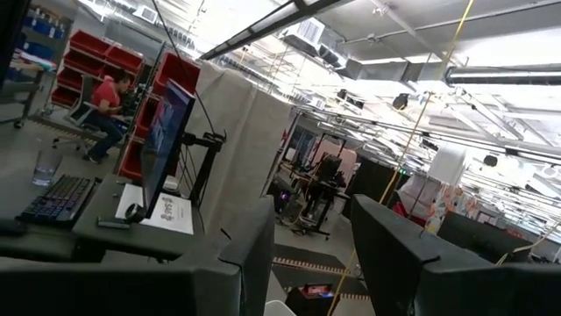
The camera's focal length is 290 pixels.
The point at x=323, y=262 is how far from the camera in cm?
approximately 374 cm
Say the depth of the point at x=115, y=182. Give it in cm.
approximately 131 cm
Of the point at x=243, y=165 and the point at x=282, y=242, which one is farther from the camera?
the point at x=282, y=242
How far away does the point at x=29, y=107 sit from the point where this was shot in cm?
approximately 395 cm
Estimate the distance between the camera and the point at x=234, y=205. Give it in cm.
approximately 244 cm
